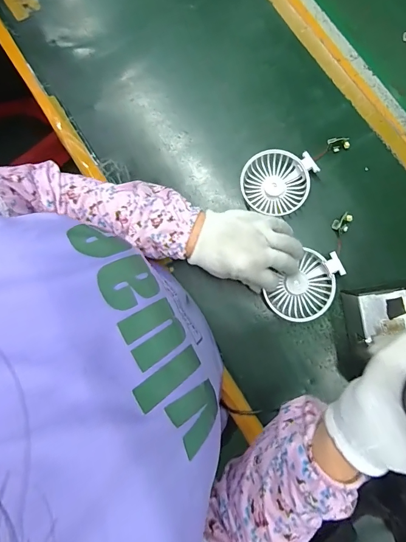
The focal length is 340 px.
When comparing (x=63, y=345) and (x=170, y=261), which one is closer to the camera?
(x=63, y=345)

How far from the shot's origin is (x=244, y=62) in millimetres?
449

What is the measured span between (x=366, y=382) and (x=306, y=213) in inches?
10.69

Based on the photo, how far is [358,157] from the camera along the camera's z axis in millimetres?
429

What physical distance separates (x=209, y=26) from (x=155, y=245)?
1.151 feet

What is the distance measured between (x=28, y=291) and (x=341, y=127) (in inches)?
16.66

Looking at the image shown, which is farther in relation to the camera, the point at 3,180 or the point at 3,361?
the point at 3,180

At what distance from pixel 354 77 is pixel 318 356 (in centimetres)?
39.6

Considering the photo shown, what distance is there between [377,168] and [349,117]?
8.7cm

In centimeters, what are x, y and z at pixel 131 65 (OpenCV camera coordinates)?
(-10.2, -31.1, 47.4)

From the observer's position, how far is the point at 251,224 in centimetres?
37.9

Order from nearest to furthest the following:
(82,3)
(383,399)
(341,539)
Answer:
(383,399) → (341,539) → (82,3)

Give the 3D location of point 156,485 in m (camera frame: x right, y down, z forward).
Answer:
(-0.023, 0.126, 0.246)

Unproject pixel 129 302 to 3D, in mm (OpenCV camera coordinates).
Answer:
(-54, 19, 291)

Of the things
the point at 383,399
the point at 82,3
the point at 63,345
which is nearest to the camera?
the point at 383,399

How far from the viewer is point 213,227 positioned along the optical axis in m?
0.39

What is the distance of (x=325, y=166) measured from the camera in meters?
0.43

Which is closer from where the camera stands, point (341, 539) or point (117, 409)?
point (117, 409)

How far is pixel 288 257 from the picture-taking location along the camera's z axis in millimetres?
382

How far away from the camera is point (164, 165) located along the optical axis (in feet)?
1.54

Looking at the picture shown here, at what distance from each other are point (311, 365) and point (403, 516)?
0.580 ft

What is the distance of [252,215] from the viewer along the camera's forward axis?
0.39 metres

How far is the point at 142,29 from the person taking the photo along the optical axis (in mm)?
468
